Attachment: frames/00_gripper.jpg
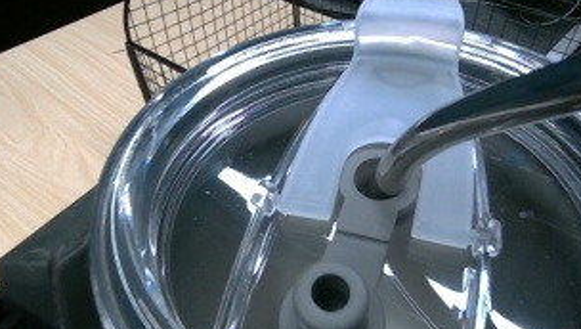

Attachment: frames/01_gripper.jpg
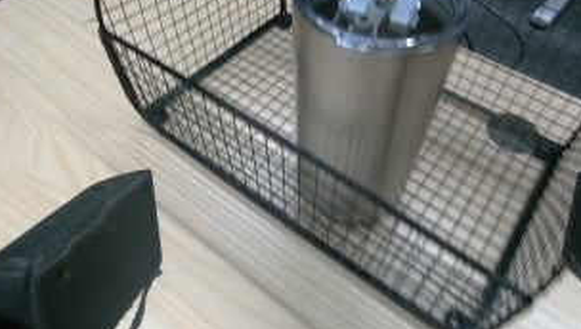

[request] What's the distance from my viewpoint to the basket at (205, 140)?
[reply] 364 millimeters.
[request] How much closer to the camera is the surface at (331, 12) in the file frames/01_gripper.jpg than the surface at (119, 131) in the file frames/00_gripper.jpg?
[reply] 180 millimeters.
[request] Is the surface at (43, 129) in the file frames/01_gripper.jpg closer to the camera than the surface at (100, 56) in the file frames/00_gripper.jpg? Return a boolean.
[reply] True
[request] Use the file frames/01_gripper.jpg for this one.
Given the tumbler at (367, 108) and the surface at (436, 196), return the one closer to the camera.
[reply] The tumbler at (367, 108).
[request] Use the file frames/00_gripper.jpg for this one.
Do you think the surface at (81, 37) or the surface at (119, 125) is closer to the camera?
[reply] The surface at (119, 125).
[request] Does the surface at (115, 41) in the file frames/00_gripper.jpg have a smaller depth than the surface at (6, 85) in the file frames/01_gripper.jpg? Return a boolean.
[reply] False
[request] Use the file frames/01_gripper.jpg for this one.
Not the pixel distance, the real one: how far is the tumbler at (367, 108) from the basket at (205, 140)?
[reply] 181 millimeters.
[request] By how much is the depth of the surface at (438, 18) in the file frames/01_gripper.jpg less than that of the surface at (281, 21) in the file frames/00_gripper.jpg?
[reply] 319 millimeters.
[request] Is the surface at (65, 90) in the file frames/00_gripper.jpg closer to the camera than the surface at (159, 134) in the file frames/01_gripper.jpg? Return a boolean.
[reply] False
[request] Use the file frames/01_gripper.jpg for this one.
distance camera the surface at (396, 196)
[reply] 298 millimeters.
